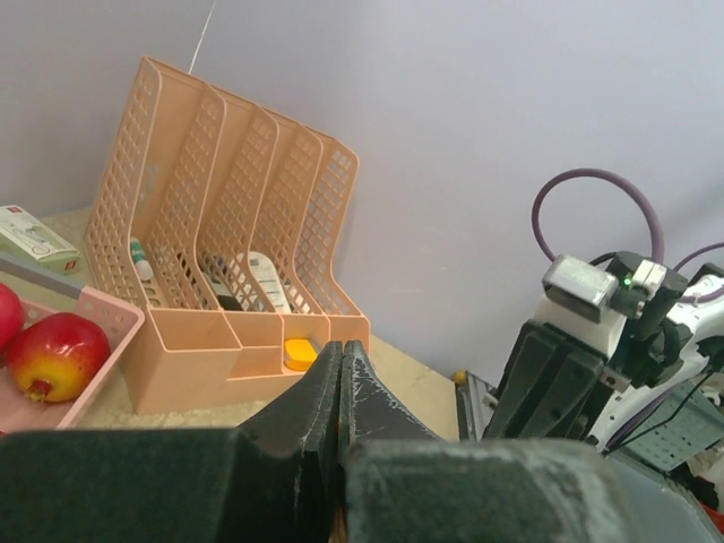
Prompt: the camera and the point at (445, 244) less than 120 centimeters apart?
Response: Yes

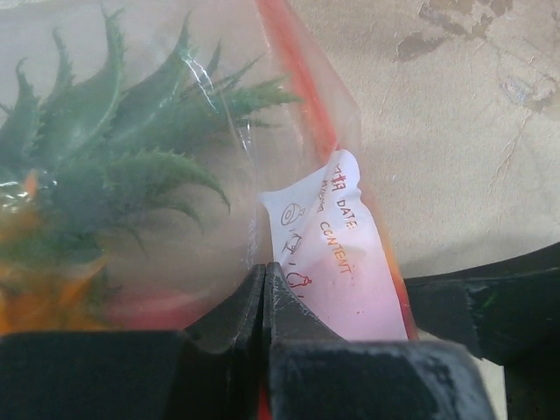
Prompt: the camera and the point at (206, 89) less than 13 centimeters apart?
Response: No

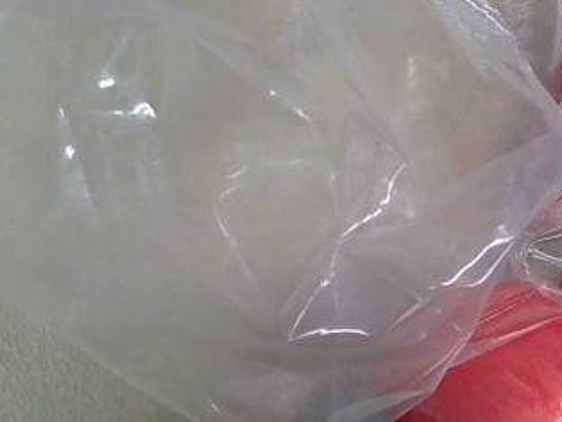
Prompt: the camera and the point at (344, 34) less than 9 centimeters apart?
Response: No

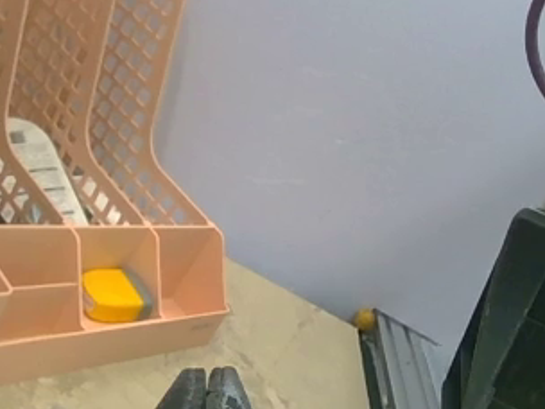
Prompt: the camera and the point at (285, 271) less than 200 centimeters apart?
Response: Yes

